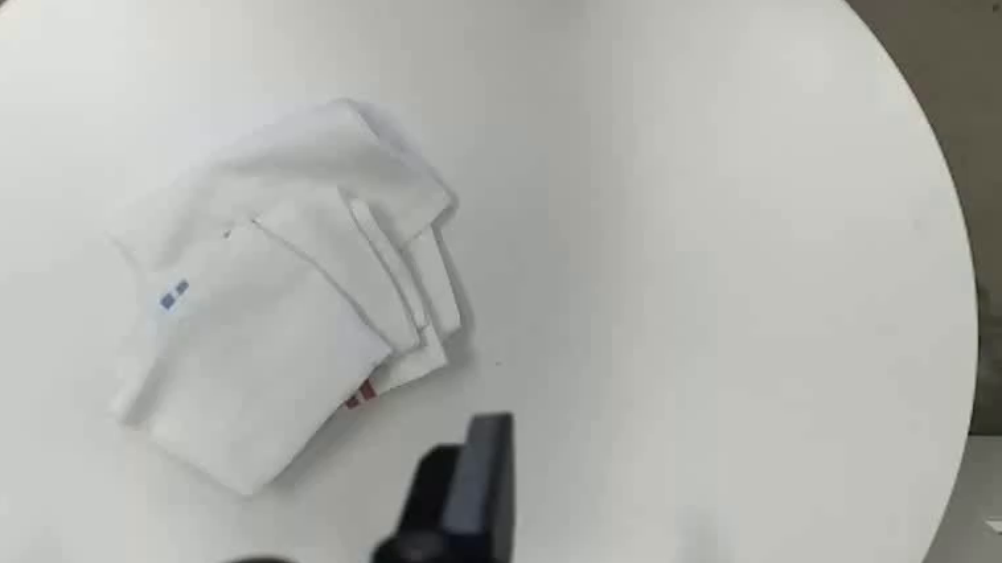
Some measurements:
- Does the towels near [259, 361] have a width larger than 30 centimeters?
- No.
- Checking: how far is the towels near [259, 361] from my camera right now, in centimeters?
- Approx. 70.6 centimeters.
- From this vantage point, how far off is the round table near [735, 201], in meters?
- Approx. 0.762 meters.
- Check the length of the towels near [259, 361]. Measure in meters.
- Approx. 0.291 meters.
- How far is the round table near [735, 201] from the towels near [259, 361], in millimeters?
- Approx. 380 millimeters.
